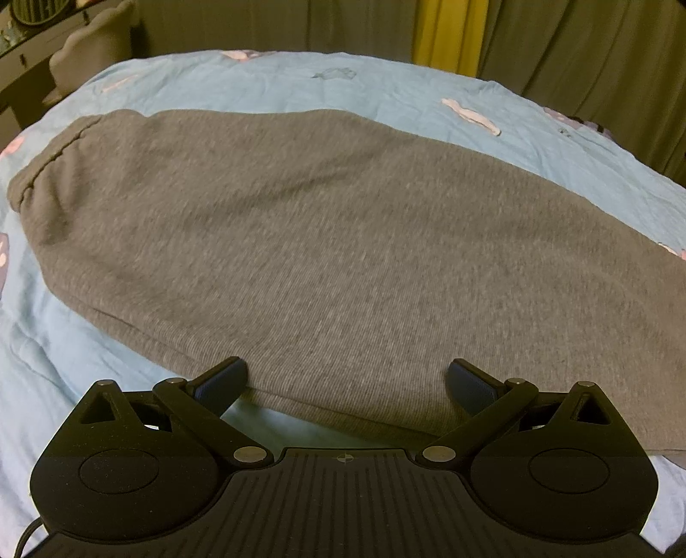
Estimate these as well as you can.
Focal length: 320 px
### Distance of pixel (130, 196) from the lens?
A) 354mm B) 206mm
B

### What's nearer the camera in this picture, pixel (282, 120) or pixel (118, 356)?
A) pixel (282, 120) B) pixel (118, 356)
B

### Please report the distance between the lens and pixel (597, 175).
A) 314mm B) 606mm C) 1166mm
A

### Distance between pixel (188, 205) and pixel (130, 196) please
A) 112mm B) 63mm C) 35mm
B

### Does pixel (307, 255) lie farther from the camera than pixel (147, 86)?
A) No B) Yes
A

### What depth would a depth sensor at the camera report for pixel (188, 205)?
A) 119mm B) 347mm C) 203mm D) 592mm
C

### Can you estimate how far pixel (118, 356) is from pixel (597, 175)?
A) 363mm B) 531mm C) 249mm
B

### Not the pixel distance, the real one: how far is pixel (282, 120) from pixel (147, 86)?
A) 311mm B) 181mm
A

